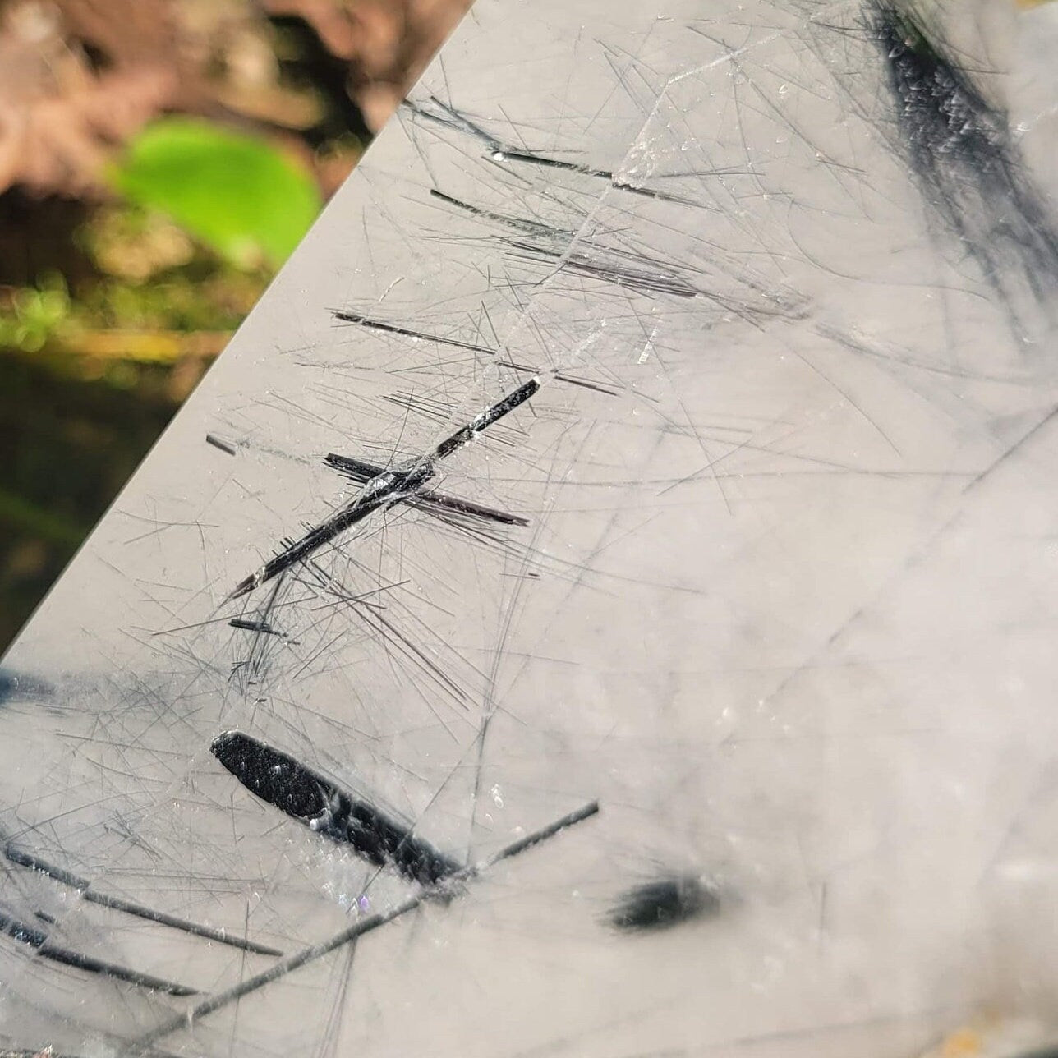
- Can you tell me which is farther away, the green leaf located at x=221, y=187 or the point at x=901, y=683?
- the green leaf located at x=221, y=187
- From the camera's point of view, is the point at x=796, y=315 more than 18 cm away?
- no
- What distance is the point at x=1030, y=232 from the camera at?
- 8.1 cm
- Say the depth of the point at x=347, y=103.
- 14.8 cm
